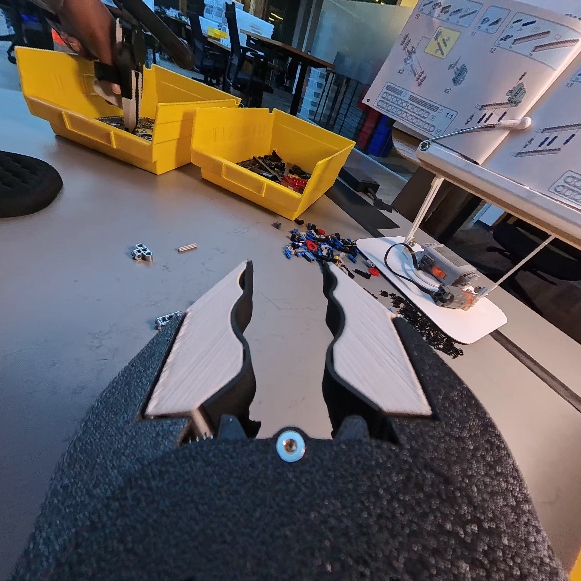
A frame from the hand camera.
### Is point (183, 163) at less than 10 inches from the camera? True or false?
False

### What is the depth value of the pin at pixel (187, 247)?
11 inches

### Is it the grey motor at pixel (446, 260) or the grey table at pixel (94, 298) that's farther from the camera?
The grey motor

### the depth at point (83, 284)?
9 inches

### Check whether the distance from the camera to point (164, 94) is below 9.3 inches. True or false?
False

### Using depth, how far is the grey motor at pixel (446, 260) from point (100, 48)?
24 inches

